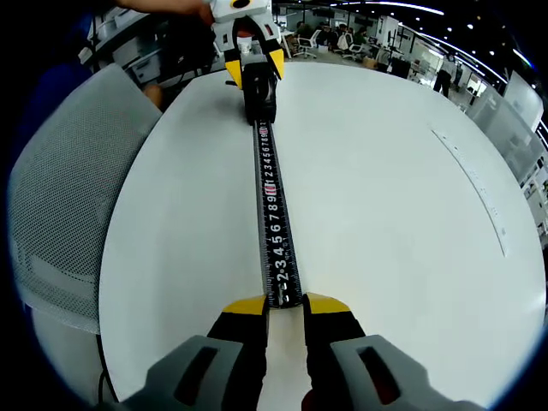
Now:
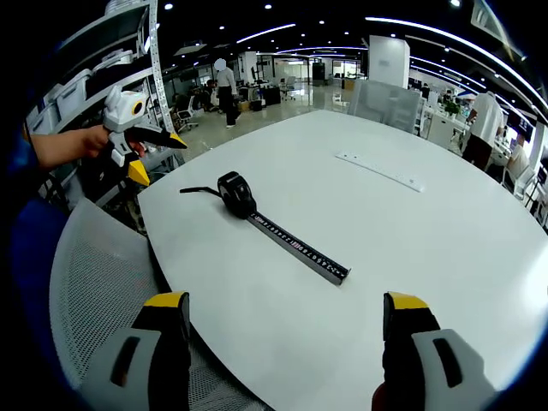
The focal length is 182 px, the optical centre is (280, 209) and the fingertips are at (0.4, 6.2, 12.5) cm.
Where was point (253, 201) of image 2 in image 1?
[274, 107]
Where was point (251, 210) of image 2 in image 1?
[264, 117]
